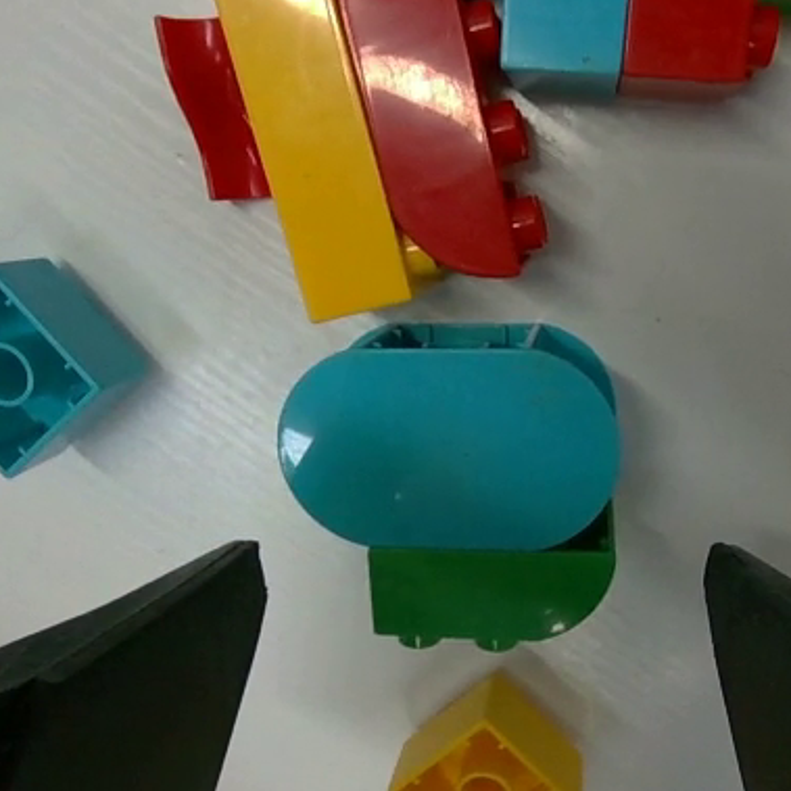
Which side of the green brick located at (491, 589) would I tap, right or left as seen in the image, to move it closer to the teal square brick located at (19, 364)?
Right.
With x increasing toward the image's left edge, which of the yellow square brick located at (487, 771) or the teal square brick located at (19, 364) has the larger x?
The teal square brick.
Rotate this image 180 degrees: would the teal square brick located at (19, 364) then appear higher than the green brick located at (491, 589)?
No.
